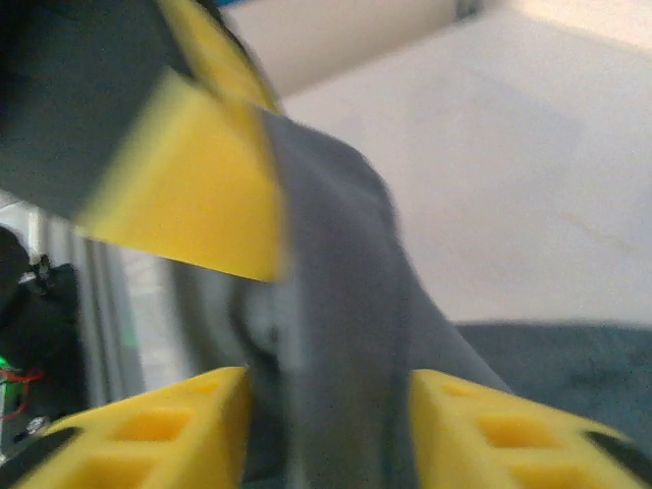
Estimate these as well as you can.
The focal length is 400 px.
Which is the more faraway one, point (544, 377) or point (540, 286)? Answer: point (540, 286)
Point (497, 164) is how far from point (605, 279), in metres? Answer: 0.165 m
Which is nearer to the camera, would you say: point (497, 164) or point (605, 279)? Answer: point (605, 279)
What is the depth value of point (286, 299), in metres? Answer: 0.080 m
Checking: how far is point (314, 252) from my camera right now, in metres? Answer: 0.084 m
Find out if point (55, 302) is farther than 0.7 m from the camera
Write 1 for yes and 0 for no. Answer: 0
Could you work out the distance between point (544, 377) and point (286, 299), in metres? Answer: 0.265 m
